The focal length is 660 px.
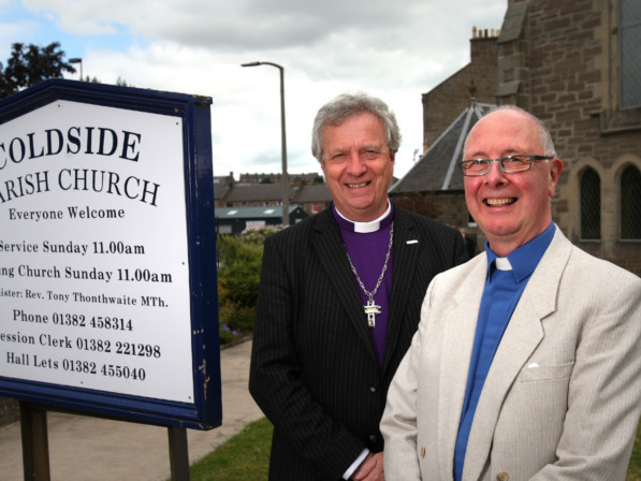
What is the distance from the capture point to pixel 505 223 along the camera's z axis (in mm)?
1966

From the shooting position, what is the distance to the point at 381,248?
109 inches

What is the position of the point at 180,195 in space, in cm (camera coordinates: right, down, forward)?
(-54, -17, 255)

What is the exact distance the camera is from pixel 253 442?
5.45m

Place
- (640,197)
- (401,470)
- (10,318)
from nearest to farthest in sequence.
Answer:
(401,470) < (10,318) < (640,197)

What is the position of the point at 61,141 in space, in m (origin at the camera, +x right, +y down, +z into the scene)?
(-1.12, -0.43, 2.86)

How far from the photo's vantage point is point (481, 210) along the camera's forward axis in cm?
202

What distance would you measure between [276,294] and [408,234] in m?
0.61

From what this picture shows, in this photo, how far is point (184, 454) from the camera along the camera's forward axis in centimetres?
277

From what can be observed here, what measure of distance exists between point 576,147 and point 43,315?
49.6 ft

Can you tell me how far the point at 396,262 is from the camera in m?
2.68

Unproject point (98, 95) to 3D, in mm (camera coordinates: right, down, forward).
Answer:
(-914, -598, 2709)

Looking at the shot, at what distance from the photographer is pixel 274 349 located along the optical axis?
2.54m

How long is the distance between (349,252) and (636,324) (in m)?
1.26

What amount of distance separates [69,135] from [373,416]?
1.73 meters

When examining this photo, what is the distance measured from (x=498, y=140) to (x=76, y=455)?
440 cm

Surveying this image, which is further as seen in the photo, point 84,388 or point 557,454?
point 84,388

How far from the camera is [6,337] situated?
310 cm

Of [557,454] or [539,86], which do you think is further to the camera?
[539,86]

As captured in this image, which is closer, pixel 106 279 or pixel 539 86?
pixel 106 279

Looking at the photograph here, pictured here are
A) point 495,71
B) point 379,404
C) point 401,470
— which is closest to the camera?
point 401,470

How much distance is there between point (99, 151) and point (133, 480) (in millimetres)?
2801

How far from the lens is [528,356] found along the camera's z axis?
180 centimetres
